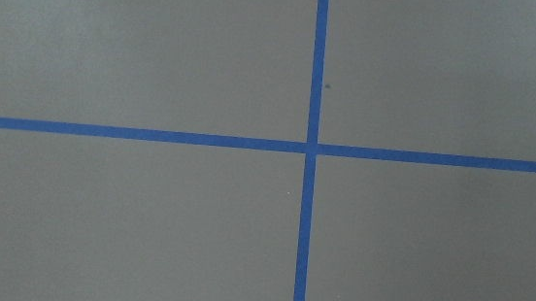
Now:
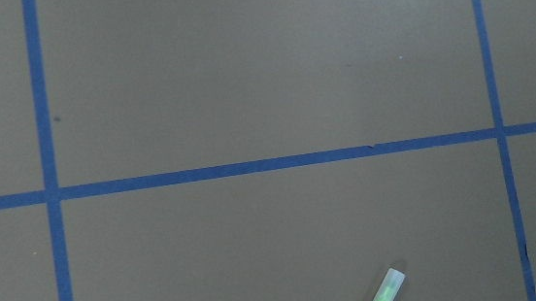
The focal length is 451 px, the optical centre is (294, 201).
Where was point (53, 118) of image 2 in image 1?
[325, 85]
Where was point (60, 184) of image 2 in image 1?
[319, 141]
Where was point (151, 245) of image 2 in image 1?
[382, 211]
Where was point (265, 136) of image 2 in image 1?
[502, 137]
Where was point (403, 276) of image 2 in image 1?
out of view
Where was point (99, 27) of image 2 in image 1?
[378, 15]
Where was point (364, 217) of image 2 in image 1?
out of view
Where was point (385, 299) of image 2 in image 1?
out of view
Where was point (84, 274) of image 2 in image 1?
[322, 221]
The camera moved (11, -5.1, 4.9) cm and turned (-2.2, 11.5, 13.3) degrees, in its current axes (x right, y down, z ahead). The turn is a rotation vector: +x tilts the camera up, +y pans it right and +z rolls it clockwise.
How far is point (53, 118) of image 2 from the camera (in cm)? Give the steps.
Match in image 1: (325, 85)
Lens distortion: small
With the camera's turn undone = (325, 85) rotated by (2.2, -11.5, -13.3) degrees = (204, 71)
Parallax in x = 204 - 53 = 151 px
Pixels from centre = 204 - 294 = -90 px
Depth = (focal length × move right - pixels from centre × move ahead) / parallax = (451 × 11 - (-90) × 4.9) / 151 = (4961 - (-441)) / 151 = 5402 / 151 = 35.8 cm
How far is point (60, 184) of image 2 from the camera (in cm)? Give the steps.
Match in image 1: (319, 141)
Lens distortion: small
With the camera's turn undone = (319, 141) rotated by (2.2, -11.5, -13.3) degrees = (212, 129)
Parallax in x = 212 - 60 = 152 px
Pixels from centre = 212 - 294 = -82 px
Depth = (focal length × move right - pixels from centre × move ahead) / parallax = (451 × 11 - (-82) × 4.9) / 152 = (4961 - (-401.8)) / 152 = 5362.8 / 152 = 35.3 cm
